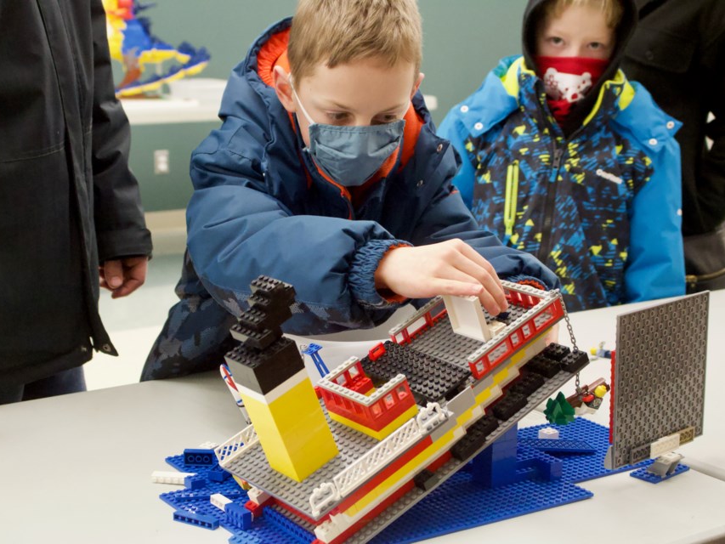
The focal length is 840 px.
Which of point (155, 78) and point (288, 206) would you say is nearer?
point (288, 206)

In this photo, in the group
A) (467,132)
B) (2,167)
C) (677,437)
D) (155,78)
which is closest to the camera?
(677,437)

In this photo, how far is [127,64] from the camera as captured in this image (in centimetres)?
342

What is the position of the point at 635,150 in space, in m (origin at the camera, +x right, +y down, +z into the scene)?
(0.58, -0.26, 1.78)

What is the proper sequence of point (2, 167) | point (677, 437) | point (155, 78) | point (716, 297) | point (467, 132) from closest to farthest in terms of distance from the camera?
point (677, 437), point (2, 167), point (716, 297), point (467, 132), point (155, 78)

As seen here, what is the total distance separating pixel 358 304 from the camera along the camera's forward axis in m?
0.94

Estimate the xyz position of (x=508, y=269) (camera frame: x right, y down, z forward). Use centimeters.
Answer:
(20, 0, 114)

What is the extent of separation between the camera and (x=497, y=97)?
73.0 inches

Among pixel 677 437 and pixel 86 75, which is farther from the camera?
pixel 86 75

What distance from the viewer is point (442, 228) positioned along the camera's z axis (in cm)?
124

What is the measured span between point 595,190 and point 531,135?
0.59 feet

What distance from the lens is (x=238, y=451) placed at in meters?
0.87

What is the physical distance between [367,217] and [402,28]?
27 cm

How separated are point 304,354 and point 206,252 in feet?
0.60

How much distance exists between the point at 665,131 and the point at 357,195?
2.88 feet

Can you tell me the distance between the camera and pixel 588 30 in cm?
175

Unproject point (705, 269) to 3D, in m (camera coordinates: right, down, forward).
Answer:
(0.82, -0.01, 2.04)

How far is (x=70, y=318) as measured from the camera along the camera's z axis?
4.16ft

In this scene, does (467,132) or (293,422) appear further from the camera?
(467,132)

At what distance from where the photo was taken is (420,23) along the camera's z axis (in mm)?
1163

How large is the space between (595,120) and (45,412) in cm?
124

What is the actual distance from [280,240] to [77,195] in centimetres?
43

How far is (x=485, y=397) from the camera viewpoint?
2.86ft
